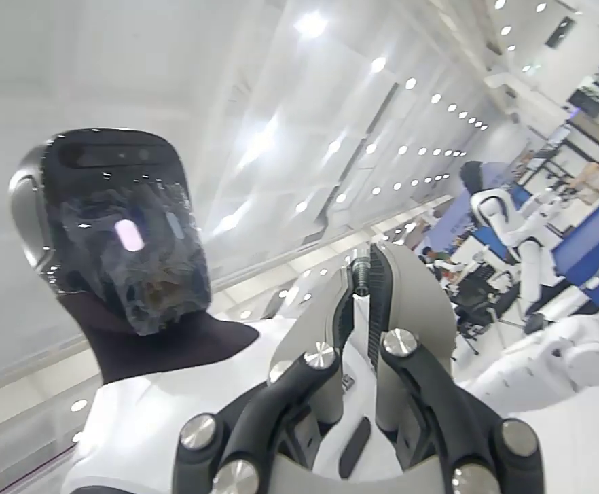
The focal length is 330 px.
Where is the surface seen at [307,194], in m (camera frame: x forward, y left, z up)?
(6.093, -0.235, 0.974)

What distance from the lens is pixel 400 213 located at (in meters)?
7.711

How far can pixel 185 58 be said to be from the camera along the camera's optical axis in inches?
140.95

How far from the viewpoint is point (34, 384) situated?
4185 millimetres

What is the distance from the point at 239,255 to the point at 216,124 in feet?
7.855

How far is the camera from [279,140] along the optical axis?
194.01 inches

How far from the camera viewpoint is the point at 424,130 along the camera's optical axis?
6957 mm

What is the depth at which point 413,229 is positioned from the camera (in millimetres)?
7035

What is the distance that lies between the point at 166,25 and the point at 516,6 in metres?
6.212

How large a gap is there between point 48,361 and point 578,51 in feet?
31.610

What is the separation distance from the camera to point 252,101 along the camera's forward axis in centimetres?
430.8

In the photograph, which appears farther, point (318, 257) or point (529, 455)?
point (318, 257)

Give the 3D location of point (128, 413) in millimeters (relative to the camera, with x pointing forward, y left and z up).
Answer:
(304, 153, -150)

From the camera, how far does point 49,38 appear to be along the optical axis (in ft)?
9.460

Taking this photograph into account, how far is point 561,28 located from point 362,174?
4488 mm

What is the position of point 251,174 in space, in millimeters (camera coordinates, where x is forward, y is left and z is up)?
(4997, 630, 1077)

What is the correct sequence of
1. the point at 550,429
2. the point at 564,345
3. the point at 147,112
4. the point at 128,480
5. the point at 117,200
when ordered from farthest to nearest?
the point at 147,112, the point at 550,429, the point at 564,345, the point at 117,200, the point at 128,480

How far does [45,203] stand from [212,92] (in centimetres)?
408.4

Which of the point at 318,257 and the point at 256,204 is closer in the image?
the point at 256,204

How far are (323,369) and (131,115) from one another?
13.636ft

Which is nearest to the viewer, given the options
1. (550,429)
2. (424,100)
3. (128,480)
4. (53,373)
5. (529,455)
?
(529,455)

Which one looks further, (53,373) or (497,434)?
(53,373)

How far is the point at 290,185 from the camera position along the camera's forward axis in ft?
18.535
